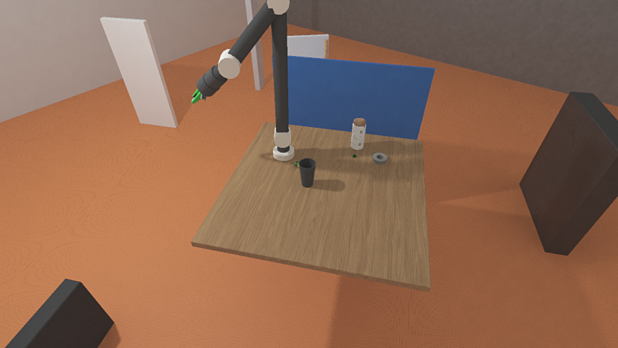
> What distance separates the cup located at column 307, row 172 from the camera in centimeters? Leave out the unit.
134
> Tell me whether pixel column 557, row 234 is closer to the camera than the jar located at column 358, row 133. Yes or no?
no
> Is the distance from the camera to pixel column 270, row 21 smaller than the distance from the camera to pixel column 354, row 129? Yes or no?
yes
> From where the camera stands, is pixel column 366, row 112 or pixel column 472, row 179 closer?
pixel column 366, row 112
